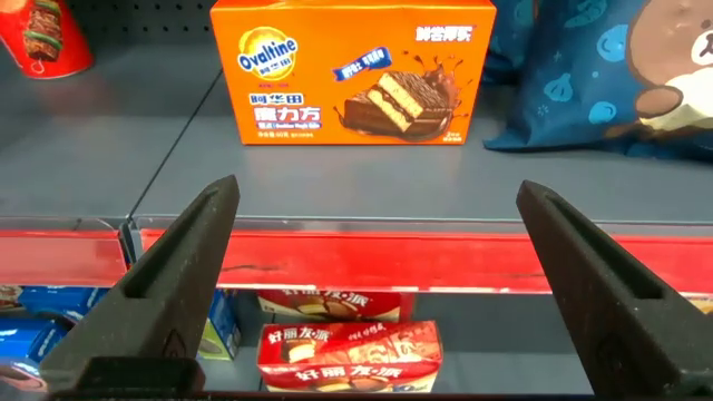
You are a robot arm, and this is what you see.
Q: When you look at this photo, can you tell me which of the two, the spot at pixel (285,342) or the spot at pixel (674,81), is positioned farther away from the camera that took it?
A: The spot at pixel (285,342).
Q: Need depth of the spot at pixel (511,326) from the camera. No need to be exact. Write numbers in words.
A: Six hundred one millimetres.
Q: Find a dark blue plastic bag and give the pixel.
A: (557,90)
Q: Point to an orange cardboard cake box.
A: (351,72)
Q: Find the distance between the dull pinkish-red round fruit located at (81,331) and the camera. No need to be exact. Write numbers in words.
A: No dull pinkish-red round fruit in this image.
